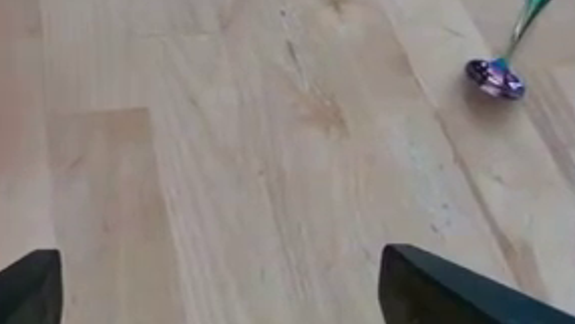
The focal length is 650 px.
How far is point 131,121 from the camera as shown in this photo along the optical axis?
0.297 metres

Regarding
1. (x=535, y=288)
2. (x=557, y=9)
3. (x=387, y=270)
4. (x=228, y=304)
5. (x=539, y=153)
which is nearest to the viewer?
(x=387, y=270)

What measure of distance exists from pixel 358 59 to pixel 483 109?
6.5 cm

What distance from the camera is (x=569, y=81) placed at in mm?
369

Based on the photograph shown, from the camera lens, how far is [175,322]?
0.249 metres

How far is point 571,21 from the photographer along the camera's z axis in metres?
0.397

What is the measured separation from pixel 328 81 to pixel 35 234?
0.535ft

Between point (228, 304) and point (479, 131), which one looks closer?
point (228, 304)

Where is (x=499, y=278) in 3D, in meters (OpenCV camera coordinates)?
(0.085, 0.048, 0.293)

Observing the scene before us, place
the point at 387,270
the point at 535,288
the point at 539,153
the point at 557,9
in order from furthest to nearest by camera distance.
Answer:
the point at 557,9 > the point at 539,153 > the point at 535,288 > the point at 387,270

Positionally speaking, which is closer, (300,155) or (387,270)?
(387,270)

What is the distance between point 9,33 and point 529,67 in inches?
10.68

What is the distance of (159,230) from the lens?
270mm

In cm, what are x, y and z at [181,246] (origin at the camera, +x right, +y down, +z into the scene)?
(-4.4, 3.5, 26.8)

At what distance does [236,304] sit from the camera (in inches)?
10.21

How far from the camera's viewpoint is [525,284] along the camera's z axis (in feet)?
0.964

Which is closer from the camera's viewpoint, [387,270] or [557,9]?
[387,270]

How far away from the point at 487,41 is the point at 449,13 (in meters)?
0.026

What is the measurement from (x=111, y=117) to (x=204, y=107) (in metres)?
0.045

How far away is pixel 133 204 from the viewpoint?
0.274m

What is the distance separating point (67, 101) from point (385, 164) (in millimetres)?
151

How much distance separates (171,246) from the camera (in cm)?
26.7

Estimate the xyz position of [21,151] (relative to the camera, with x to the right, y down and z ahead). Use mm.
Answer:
(-119, -4, 275)
